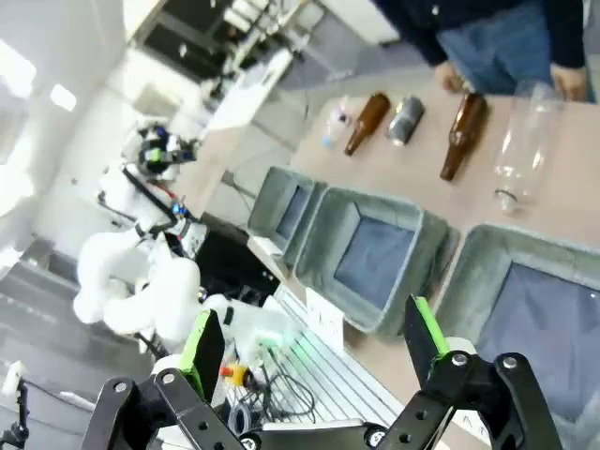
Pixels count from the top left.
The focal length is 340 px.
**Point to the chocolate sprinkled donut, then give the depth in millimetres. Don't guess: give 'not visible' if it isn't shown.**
not visible

**Which object has the greater depth, the CAN basket at <466, 282> or the spot at pixel <66, 430>? Don't guess: give 'not visible' if it isn't shown.**
the spot at pixel <66, 430>

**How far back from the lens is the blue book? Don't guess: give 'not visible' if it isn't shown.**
not visible

**Find a dark can. Give the pixel, then the depth in millimetres. Don't guess: give 'not visible' if it isn't shown.**
<405, 121>, 728 millimeters

**So how far is the spot at pixel <265, 216> from the spot at pixel <451, 23>?**
750 millimeters

**Along the viewing direction, how far away is the spot at pixel <546, 56>?**
534 millimeters

